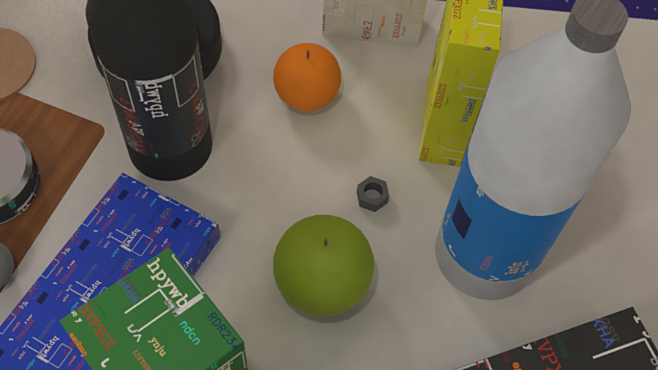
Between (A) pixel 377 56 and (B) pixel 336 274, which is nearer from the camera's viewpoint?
(B) pixel 336 274

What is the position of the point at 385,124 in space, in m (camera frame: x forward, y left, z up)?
(0.795, -0.052, 0.057)

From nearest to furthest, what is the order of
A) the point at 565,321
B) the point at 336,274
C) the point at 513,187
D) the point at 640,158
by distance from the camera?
the point at 513,187
the point at 336,274
the point at 565,321
the point at 640,158

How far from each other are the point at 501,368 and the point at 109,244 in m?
0.32

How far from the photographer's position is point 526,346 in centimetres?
64.0

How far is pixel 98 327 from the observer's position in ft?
1.54

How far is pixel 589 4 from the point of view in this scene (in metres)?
0.47

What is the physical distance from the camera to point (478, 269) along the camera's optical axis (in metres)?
0.67

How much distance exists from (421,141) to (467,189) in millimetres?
167

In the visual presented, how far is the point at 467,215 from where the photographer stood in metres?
0.62

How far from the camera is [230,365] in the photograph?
48.5 centimetres

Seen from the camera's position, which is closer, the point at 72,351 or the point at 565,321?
the point at 72,351

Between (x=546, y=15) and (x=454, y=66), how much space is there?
0.26 m

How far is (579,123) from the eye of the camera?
0.50m

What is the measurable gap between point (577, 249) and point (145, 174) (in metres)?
0.39

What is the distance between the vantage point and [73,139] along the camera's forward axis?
772 mm

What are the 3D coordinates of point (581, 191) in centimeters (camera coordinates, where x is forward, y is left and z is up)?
(56.3, -16.7, -0.4)

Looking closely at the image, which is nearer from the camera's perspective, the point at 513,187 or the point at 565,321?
the point at 513,187

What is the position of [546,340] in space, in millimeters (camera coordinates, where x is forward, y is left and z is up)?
(643, -165, -117)

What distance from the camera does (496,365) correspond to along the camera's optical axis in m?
0.63

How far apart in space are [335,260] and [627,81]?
14.82 inches

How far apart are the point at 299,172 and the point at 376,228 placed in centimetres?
8.7

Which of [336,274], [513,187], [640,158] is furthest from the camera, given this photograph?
[640,158]
